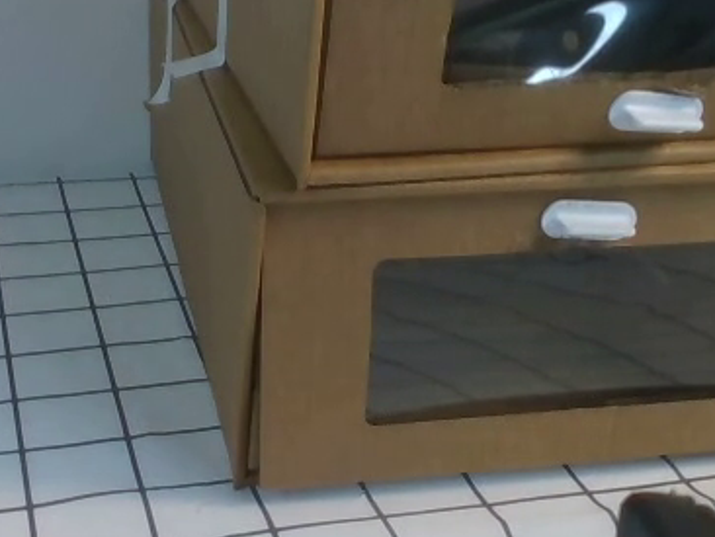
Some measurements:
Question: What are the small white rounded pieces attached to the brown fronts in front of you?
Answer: Plastic handles

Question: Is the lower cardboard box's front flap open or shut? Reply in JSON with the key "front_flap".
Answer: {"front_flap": "shut"}

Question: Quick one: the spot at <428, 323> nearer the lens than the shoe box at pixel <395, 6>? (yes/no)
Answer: no

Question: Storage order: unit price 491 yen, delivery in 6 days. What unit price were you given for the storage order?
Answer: The unit price is 491 yen.

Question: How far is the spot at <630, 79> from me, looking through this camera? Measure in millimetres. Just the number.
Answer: 459

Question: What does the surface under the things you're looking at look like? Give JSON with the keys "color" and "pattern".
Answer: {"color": "white", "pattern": "grid of dark lines"}

